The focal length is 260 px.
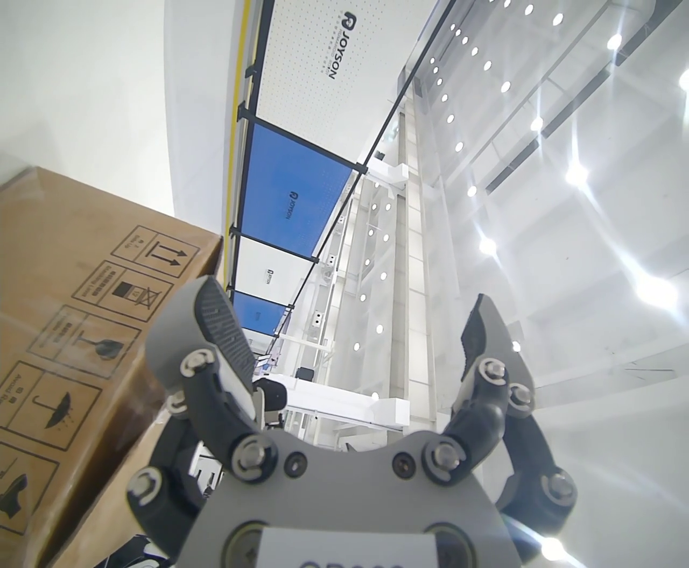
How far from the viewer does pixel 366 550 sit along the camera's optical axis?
0.146 ft

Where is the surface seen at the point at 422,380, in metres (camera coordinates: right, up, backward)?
(1.381, -1.815, -4.842)

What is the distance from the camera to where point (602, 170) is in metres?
3.362

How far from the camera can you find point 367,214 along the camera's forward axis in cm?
812.2

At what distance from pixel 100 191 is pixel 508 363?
29.3 cm

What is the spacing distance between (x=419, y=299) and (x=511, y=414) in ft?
18.505

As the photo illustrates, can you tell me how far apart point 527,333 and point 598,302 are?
99.2cm

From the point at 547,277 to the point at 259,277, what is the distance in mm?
4247

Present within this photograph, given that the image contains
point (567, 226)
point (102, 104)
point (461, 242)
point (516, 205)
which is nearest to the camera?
point (102, 104)

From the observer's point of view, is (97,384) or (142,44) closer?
(97,384)

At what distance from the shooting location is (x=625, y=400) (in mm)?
2554

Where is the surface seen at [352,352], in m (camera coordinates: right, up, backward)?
(0.102, -1.790, -6.838)

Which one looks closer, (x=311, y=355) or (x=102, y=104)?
(x=102, y=104)

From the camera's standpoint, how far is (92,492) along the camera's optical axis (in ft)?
0.399

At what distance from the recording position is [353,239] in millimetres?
7861

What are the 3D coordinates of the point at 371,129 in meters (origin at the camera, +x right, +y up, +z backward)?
(0.184, 1.286, -2.106)

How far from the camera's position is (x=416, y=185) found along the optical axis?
679.3 cm

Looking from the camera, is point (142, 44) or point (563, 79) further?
point (563, 79)

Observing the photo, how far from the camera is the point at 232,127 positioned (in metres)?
2.054

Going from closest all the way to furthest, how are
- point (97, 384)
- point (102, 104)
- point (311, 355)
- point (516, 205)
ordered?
point (97, 384) → point (102, 104) → point (516, 205) → point (311, 355)

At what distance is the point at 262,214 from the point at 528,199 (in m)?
4.290

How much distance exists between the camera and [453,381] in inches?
180.37

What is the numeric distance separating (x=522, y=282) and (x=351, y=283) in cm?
438.4
